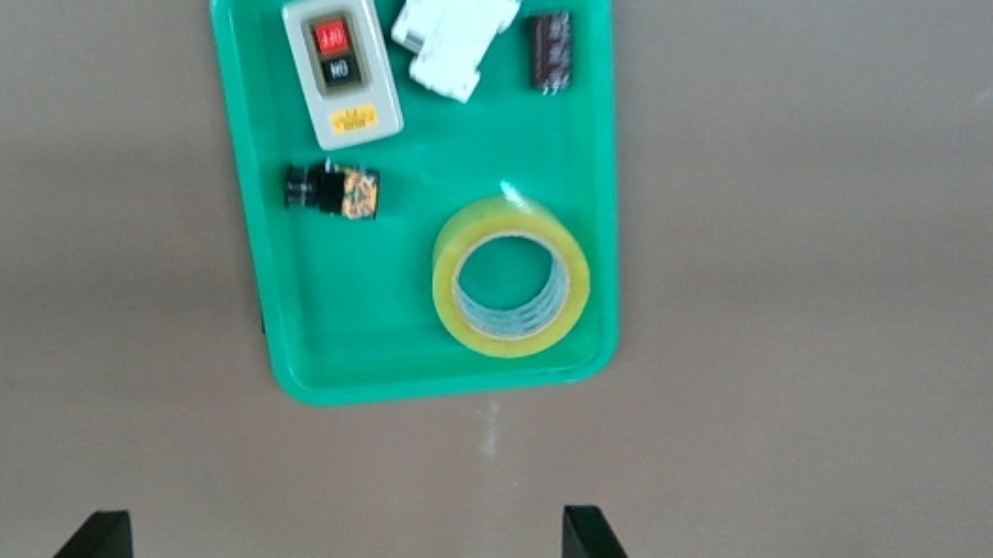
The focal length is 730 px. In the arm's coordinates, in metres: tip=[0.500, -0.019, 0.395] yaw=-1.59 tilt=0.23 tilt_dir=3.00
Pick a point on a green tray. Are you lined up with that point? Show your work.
Green tray: pixel (356, 333)
Spot straight below the gripper: (397, 165)
Gap right in the picture ≈ -0.035 m
Gap up in the picture ≈ -0.135 m
Picture right, in the arm's axes = (cos(yaw), sin(yaw)) = (cos(-1.59), sin(-1.59)) = (-0.019, -1.000)
Picture up, in the arm's axes = (-sin(yaw), cos(yaw)) = (1.000, -0.019)
Move = gap right · picture right + gap up · picture up = -0.035 · (-0.019, -1.000) + (-0.135) · (1.000, -0.019) = (-0.134, 0.038) m
Goal = tip + move = (0.500, -0.019) + (-0.134, 0.038) = (0.366, 0.019) m
Distance to move = √((-0.134)² + 0.038²) = 0.139 m
Lined up (within 0.02 m)? 0.139 ≥ 0.02, so no
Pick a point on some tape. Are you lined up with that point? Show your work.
Tape: pixel (518, 331)
Spot straight below the gripper: (397, 165)
Gap right in the picture ≈ 0.087 m
Gap up in the picture ≈ -0.117 m
Picture right, in the arm's axes = (cos(yaw), sin(yaw)) = (cos(-1.59), sin(-1.59)) = (-0.019, -1.000)
Picture up, in the arm's axes = (-sin(yaw), cos(yaw)) = (1.000, -0.019)
Move = gap right · picture right + gap up · picture up = 0.087 · (-0.019, -1.000) + (-0.117) · (1.000, -0.019) = (-0.119, -0.085) m
Goal = tip + move = (0.500, -0.019) + (-0.119, -0.085) = (0.381, -0.104) m
Distance to move = √((-0.119)² + (-0.085)²) = 0.146 m
Lined up (within 0.02 m)? 0.146 ≥ 0.02, so no
